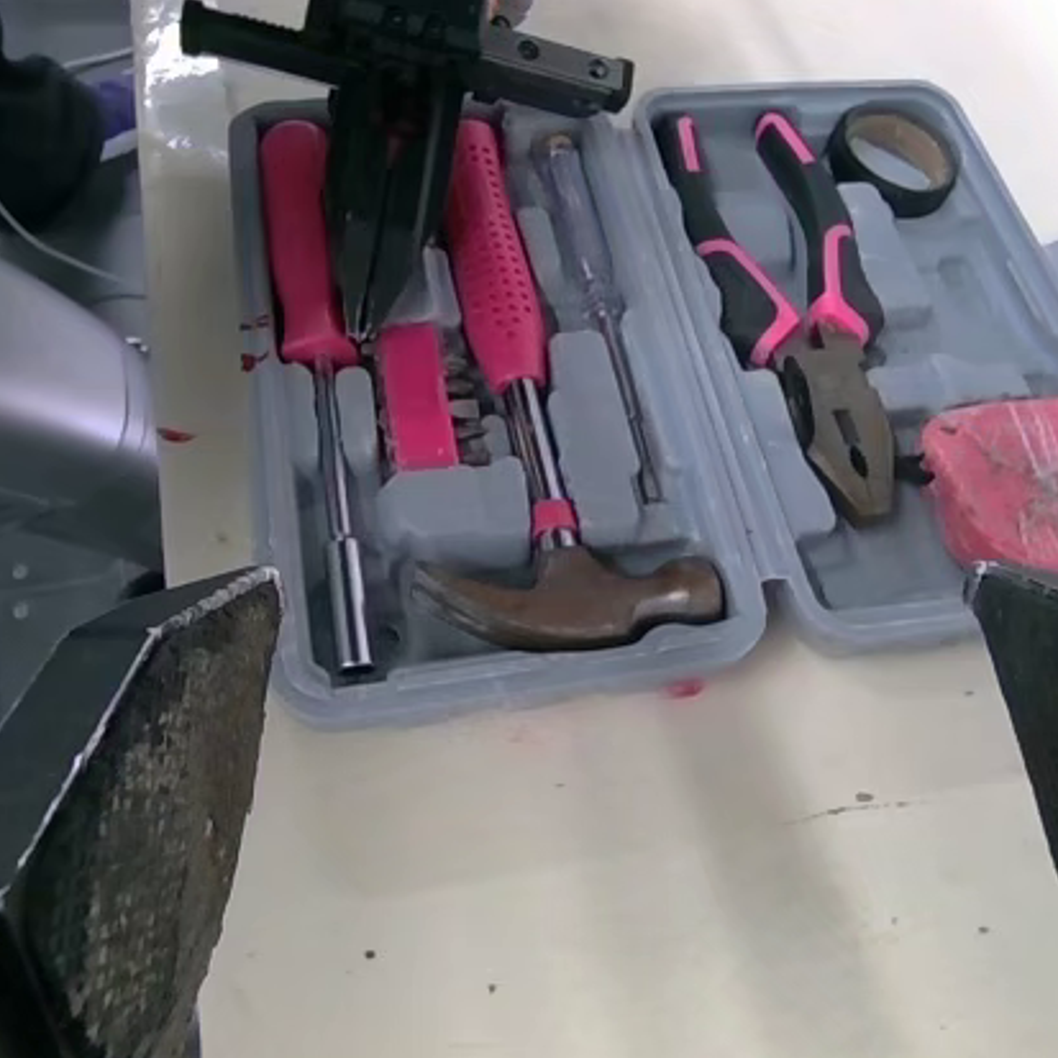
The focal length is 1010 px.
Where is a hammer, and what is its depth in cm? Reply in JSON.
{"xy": [577, 603], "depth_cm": 24.2}
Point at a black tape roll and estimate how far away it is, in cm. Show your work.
Position in the image: (885, 126)
Edge pixels: (837, 123), (952, 191)
Span in pixels = √((952 - 837)² + (191 - 123)²) = 134 px
Actual span ≈ 4.2 cm
Distance = focal length × actual span / span in pixels = 1010 × 4.2 / 134 = 31.7 cm
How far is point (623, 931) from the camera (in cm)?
22.4
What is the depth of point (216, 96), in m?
0.34
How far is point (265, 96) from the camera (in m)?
0.34
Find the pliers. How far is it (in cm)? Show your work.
Position in the image: (818, 347)
Edge pixels: (727, 336), (870, 284)
Span in pixels = √((870 - 727)² + (336 - 284)²) = 152 px
Actual span ≈ 4.4 cm
Distance = focal length × actual span / span in pixels = 1010 × 4.4 / 152 = 29.2 cm
